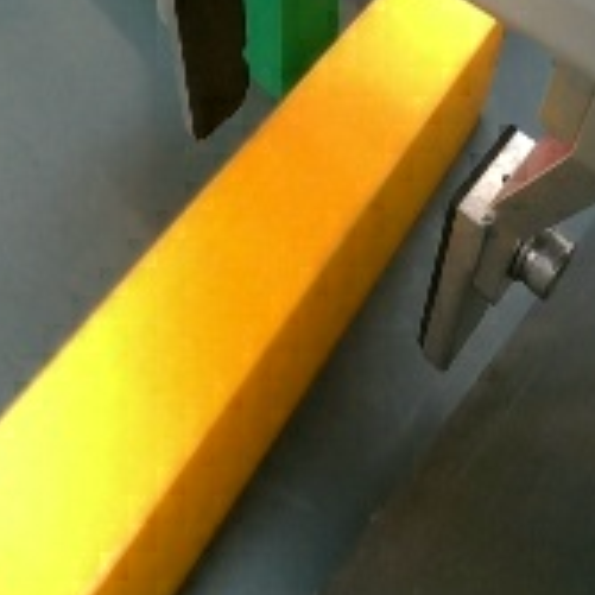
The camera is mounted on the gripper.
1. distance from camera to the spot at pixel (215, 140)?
21.1 cm.
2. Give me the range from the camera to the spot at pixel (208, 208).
14.5 cm.
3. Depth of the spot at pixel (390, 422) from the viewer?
15.8 cm.
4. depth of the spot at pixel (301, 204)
14.6 cm.
